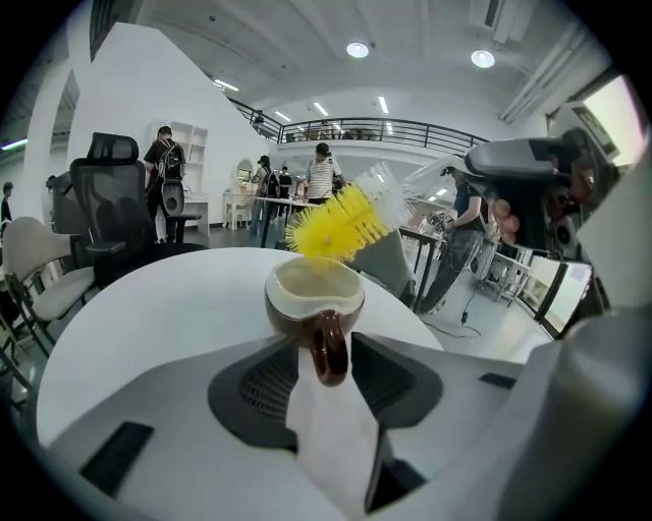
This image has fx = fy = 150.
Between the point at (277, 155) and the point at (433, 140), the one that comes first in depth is the point at (433, 140).
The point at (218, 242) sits 2.08 m from the camera.
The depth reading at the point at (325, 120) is 4.05 m.
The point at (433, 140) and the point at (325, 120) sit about 3.38 m from each other.
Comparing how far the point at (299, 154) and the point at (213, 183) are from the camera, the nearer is the point at (213, 183).
